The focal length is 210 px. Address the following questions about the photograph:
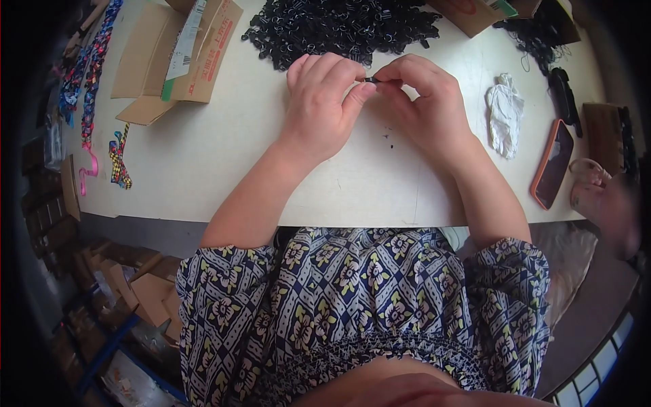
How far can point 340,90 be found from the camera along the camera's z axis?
0.16 metres

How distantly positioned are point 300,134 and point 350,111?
0.05 meters

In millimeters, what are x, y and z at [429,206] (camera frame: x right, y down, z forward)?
(134, 2, 273)

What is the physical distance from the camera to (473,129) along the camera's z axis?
0.752 feet

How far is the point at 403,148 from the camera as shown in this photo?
0.25m

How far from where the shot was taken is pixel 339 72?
152 millimetres

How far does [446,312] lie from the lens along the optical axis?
18.4cm

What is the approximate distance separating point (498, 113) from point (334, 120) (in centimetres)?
23.4

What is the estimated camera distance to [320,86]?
0.531ft

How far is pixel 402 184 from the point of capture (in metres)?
0.27

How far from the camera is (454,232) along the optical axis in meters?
0.44

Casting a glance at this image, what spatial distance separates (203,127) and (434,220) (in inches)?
14.97

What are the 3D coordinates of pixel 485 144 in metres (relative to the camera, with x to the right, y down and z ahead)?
(0.216, -0.088, 0.233)

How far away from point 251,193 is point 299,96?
0.383ft

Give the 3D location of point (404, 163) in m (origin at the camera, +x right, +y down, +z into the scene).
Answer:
(0.091, -0.054, 0.259)

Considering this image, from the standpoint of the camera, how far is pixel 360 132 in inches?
9.85

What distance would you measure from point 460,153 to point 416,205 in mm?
117

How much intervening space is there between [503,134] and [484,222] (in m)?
0.14
